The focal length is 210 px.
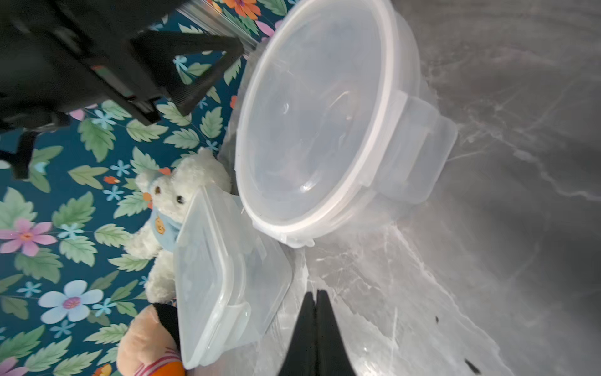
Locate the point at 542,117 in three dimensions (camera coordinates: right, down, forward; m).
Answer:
(0.133, -0.035, 0.120)

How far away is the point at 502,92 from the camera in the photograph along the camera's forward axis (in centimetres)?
13.6

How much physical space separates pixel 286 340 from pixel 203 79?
0.244m

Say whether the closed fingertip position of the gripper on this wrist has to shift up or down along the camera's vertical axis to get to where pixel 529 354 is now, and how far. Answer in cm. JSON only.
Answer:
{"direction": "down", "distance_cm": 2.9}

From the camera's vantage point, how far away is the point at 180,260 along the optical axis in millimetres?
277

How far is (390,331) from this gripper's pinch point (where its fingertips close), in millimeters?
95

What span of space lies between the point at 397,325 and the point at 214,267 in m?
0.161

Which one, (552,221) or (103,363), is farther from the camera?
(103,363)

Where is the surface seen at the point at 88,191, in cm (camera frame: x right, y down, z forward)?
(-44.8, 1.6, 42.5)

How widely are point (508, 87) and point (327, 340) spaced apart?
0.569 feet

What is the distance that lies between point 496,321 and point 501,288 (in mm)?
17

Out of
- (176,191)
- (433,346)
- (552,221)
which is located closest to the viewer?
(552,221)

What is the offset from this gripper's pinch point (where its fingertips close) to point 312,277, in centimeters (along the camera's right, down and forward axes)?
(0.2, 3.9, 11.8)

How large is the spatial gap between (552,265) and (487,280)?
2.9 centimetres

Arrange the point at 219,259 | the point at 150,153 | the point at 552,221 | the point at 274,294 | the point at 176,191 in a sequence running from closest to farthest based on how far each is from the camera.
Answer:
the point at 552,221 < the point at 219,259 < the point at 274,294 < the point at 176,191 < the point at 150,153

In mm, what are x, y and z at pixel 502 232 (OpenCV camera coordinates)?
(111, 27, 121)

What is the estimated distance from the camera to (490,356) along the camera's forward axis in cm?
11.4

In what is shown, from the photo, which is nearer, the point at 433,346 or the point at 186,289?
the point at 433,346

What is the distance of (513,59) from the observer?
136mm

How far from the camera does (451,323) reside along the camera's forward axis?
0.422 ft

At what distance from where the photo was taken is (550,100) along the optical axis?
119 mm

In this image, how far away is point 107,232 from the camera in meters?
0.449

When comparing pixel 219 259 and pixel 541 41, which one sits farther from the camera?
pixel 219 259

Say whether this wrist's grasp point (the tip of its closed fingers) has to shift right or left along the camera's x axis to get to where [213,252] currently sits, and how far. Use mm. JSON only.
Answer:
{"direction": "left", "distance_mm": 95}

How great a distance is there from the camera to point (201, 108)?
0.515 metres

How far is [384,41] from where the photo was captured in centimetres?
9.9
